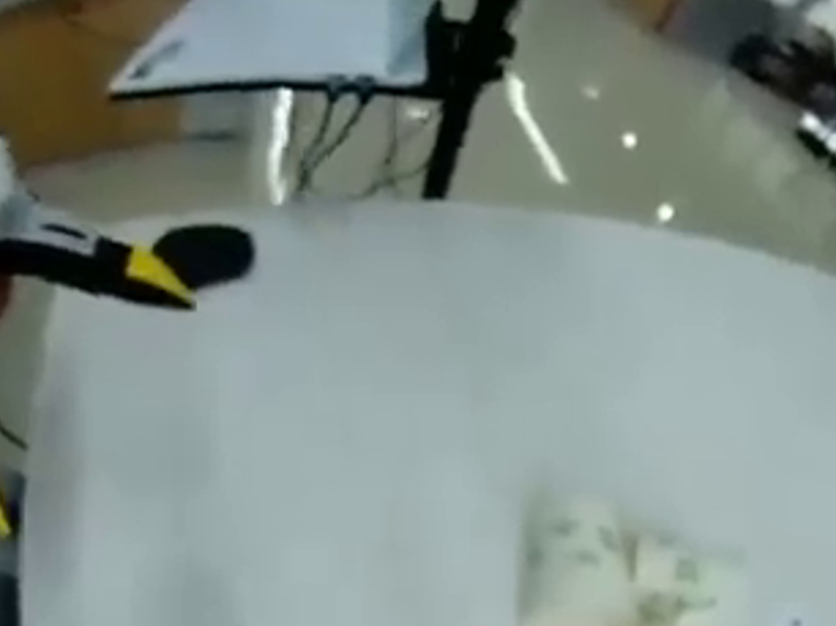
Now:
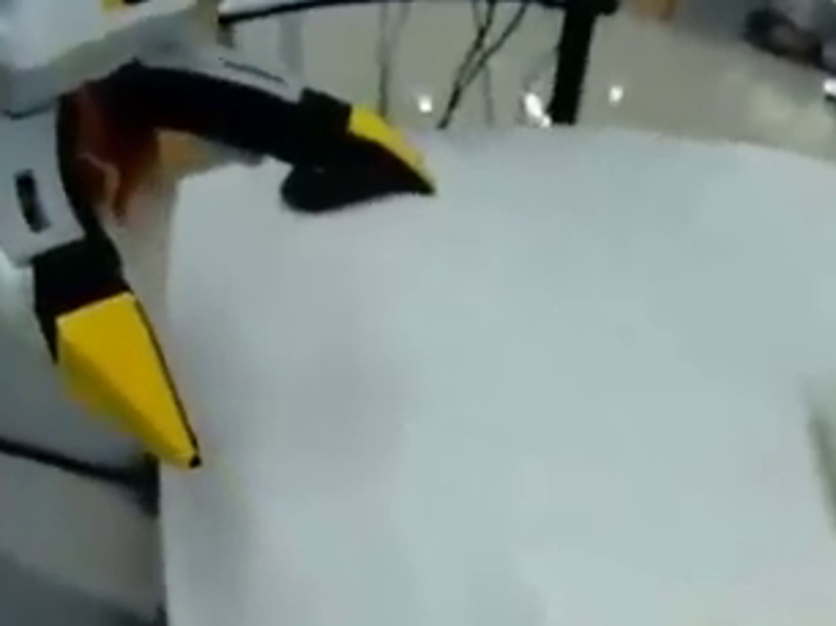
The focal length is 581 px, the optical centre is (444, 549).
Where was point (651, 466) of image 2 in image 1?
[358, 554]
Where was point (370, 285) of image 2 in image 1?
[185, 374]
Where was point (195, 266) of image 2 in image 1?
[65, 333]
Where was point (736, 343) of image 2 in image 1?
[481, 444]
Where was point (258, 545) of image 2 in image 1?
[77, 585]
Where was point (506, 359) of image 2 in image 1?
[269, 454]
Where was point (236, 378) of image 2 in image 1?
[78, 449]
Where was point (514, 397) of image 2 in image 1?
[266, 489]
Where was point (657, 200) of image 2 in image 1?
[468, 289]
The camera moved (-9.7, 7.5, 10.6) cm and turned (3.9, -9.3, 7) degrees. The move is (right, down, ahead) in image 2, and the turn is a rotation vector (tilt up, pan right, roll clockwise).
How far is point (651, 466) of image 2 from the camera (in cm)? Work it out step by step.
Match in image 1: (358, 554)
Lens distortion: too large to triangulate
Estimated depth ≈ 27.8 cm
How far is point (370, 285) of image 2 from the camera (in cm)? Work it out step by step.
Match in image 1: (185, 374)
Lens distortion: too large to triangulate
Estimated depth ≈ 32.1 cm
